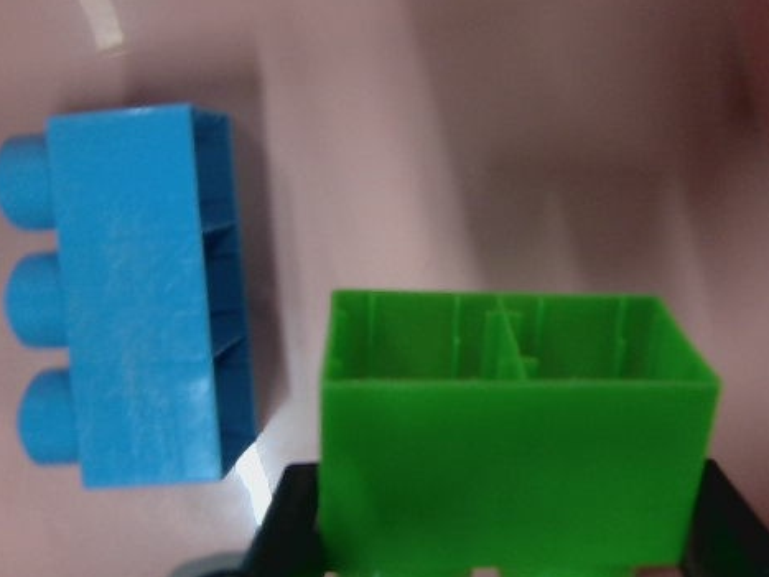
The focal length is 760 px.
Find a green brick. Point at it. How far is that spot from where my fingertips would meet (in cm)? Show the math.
Where the fingertips would meet: pixel (498, 495), depth ≈ 16.0 cm
Green brick: pixel (512, 440), depth ≈ 12.7 cm
Forward = object depth - fingertip depth = 12.7 - 16.0 = -3.3 cm
Right of the fingertips ≈ 0.0 cm
Down from the fingertips ≈ -2.1 cm
Distance = √(forward² + right² + down²) = √((-3.3)² + 0.0² + (-2.1)²) = 3.9 cm
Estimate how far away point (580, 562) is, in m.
0.135
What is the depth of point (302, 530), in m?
0.129
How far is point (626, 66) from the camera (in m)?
0.220
